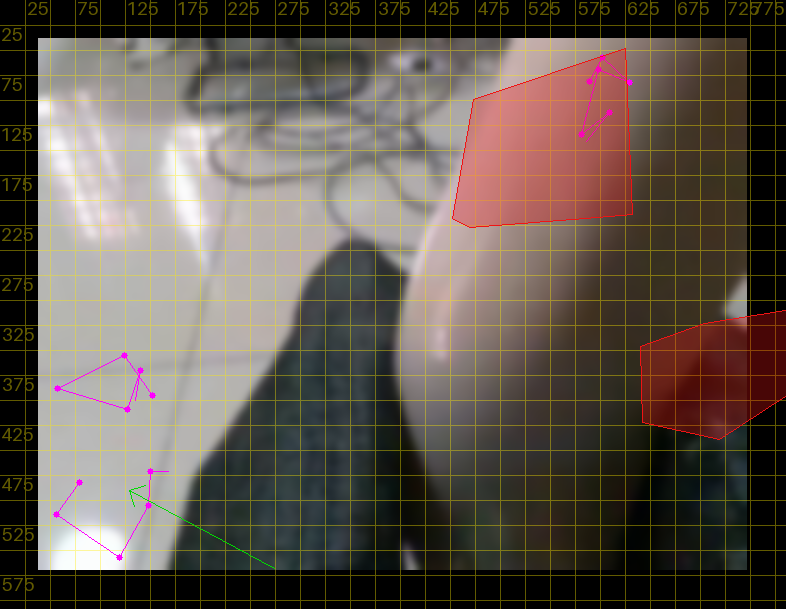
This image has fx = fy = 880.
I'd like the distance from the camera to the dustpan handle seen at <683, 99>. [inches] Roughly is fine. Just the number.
2

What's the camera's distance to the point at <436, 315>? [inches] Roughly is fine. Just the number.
3

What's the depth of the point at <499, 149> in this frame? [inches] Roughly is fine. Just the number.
3

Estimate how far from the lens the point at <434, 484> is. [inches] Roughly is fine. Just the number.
3

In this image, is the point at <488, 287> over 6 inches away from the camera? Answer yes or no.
No

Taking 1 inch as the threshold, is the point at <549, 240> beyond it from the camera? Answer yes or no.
Yes

